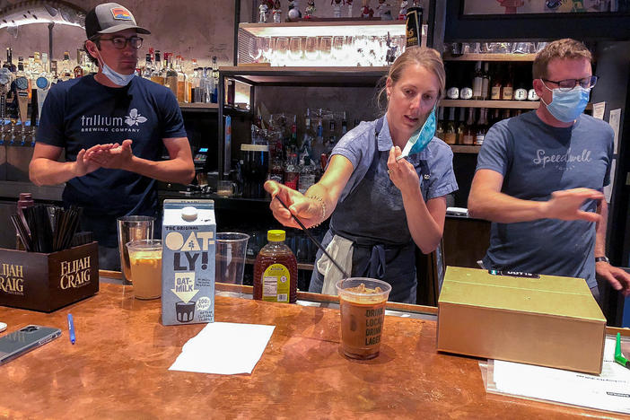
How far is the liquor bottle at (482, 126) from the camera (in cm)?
380.1
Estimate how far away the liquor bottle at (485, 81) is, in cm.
374.6
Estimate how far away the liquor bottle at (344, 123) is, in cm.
405.1
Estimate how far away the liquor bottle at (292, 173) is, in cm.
373.0
